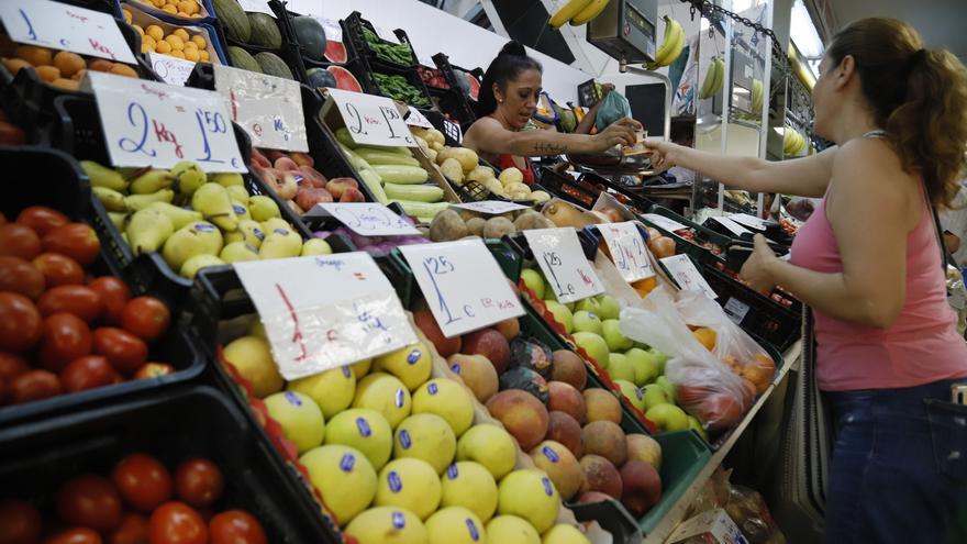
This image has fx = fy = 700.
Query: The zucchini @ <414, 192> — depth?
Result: ~169.3 centimeters
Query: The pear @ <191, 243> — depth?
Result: ~92.2 centimeters
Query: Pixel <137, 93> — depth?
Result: ~106.6 centimeters
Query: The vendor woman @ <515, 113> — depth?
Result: ~246.4 centimeters
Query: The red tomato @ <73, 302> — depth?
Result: ~75.5 centimeters
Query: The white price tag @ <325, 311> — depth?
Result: ~85.2 centimeters
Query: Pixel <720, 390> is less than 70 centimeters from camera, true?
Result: Nope
